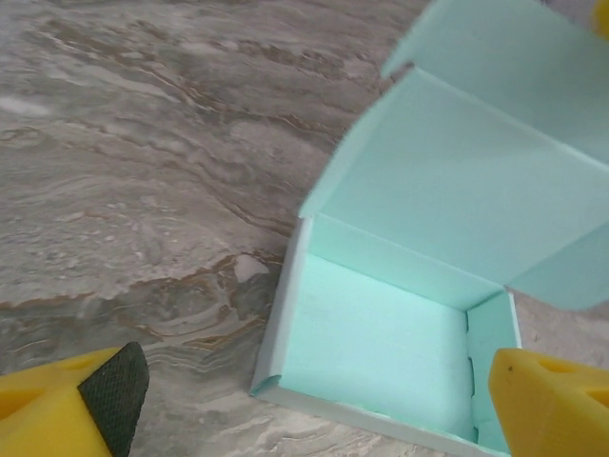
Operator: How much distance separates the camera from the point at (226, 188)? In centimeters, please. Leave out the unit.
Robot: 26.4
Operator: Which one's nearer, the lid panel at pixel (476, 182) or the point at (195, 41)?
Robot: lid panel at pixel (476, 182)
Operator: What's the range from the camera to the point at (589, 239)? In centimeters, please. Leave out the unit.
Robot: 20.5
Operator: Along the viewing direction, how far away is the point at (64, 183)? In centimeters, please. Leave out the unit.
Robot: 22.1
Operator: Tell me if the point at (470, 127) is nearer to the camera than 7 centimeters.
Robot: no
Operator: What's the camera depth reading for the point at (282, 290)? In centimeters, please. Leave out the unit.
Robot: 20.9
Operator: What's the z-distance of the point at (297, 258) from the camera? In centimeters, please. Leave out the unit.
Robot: 20.3
